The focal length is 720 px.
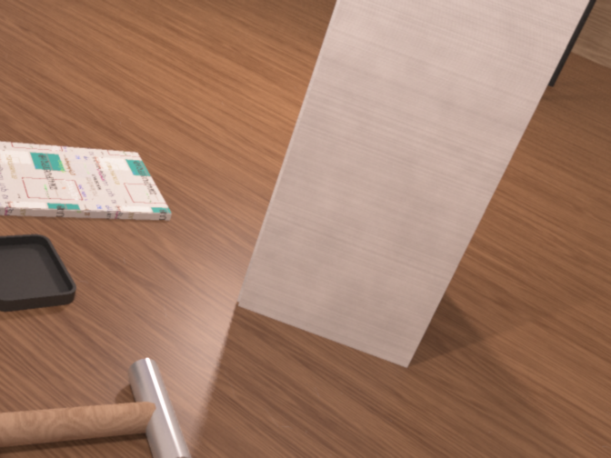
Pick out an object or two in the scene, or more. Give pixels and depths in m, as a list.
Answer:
- tray (24, 273): 0.714 m
- book (66, 182): 0.877 m

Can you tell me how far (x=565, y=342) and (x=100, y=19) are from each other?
111.4cm

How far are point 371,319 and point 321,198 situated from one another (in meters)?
0.147

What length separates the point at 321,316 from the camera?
776 millimetres

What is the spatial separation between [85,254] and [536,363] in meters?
0.546

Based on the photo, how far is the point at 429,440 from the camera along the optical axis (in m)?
0.697

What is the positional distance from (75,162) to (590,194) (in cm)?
108.3

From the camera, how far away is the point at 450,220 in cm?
70.6

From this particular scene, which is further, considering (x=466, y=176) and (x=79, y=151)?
(x=79, y=151)

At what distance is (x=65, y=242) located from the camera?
788 mm

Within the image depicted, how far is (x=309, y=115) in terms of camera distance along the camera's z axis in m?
0.682

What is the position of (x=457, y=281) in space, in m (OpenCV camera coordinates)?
(0.210, 0.072, 1.000)

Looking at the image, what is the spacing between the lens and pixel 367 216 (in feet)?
2.354

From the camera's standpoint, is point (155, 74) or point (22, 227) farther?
point (155, 74)

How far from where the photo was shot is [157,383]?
0.608 metres

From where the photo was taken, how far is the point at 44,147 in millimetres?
934

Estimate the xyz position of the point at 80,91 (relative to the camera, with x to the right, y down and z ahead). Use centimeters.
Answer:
(-35.9, -22.0, 115.2)

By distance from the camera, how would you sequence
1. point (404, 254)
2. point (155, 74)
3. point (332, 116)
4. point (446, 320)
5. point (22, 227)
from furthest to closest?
point (155, 74)
point (446, 320)
point (22, 227)
point (404, 254)
point (332, 116)
